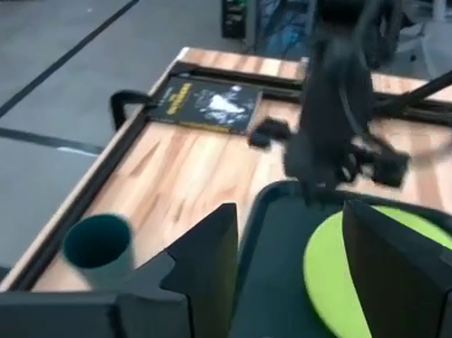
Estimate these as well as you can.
Quick check: is the cup left or right of the hand in the frame?
left
Do the gripper's fingertips sit within 0.3 m of the tray seen at [275, 315], measured in a straight line? Write 1 for yes and 0 for no.
0
relative to the tray seen at [275, 315], is the cup down or up in the photo
up
